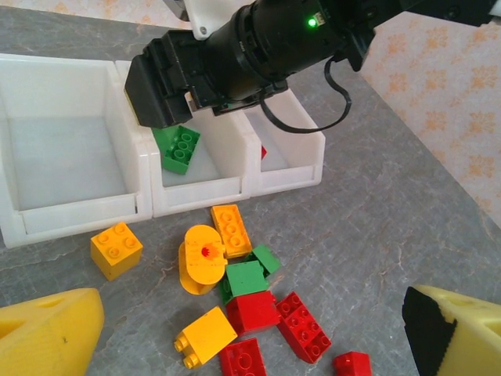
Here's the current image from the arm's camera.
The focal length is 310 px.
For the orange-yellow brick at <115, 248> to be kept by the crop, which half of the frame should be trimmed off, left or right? right
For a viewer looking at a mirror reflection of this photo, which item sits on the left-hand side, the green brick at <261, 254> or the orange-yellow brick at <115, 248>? the green brick
